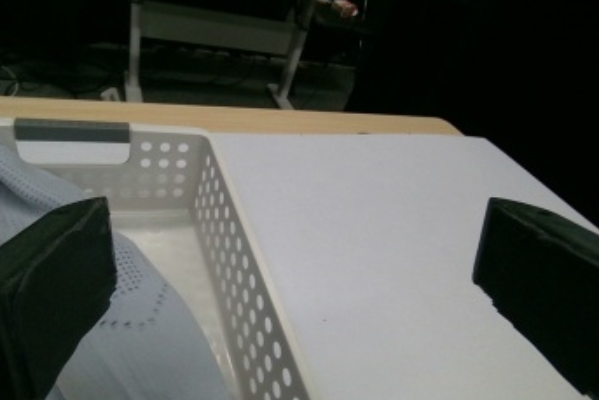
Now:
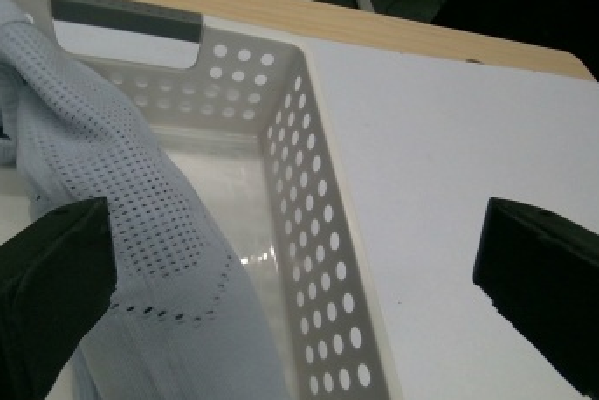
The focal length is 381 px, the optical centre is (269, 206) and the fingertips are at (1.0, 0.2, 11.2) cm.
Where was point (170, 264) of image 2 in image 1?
[118, 289]
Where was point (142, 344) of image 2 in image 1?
[99, 347]
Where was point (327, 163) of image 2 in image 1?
[232, 208]
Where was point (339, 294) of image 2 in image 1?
[254, 299]
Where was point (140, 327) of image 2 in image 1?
[97, 335]
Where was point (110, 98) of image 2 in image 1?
[65, 187]
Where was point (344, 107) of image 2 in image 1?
[259, 179]
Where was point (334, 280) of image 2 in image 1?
[250, 290]
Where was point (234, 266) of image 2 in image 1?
[170, 291]
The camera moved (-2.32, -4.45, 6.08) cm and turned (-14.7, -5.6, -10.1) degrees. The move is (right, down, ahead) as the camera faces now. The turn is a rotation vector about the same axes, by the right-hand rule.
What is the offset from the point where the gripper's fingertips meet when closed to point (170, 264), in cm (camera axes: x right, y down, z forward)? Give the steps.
Match in image 1: (118, 289)
Lens distortion: small
Corrected for the turn = (118, 289) rotated by (14.7, 5.6, 10.1) degrees = (158, 166)
Parallax in y = 166 - 264 = -98 px
Pixels from centre = 166 - 206 = -40 px
Depth = (focal length * move down - pixels from centre * move ahead) / parallax = (381 * (-4.45) - (-40) * 6.08) / (-98) = (-1695.45 - (-243.2)) / (-98) = -1452.25 / (-98) = 14.8 cm
Right of the camera = (x - centre x) * depth / focal length = (170 - 269) * 14.8 / 381 = -3.8 cm
Down from the camera = (y - centre y) * depth / focal length = (264 - 206) * 14.8 / 381 = 2.3 cm
From the fingertips = (right, down, depth) - fingertips = (-3.8, 2.3, 14.8) - (1.0, 0.2, 11.2) = (-4.8, 2.1, 3.6) cm
Between the fingers? no
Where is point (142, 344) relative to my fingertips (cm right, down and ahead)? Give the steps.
Match in image 1: (99, 347)
Lens distortion: small
Corrected for the turn = (99, 347) rotated by (14.7, 5.6, 10.1) degrees = (137, 215)
Parallax in y = 215 - 344 = -129 px
Pixels from centre = 215 - 206 = 9 px
Depth = (focal length * move down - pixels from centre * move ahead) / parallax = (381 * (-4.45) - 9 * 6.08) / (-129) = (-1695.45 - 54.72) / (-129) = -1750.17 / (-129) = 13.6 cm
Right of the camera = (x - centre x) * depth / focal length = (142 - 269) * 13.6 / 381 = -4.5 cm
Down from the camera = (y - centre y) * depth / focal length = (344 - 206) * 13.6 / 381 = 4.9 cm
From the fingertips = (right, down, depth) - fingertips = (-4.5, 4.9, 13.6) - (1.0, 0.2, 11.2) = (-5.5, 4.7, 2.4) cm
Between the fingers? no
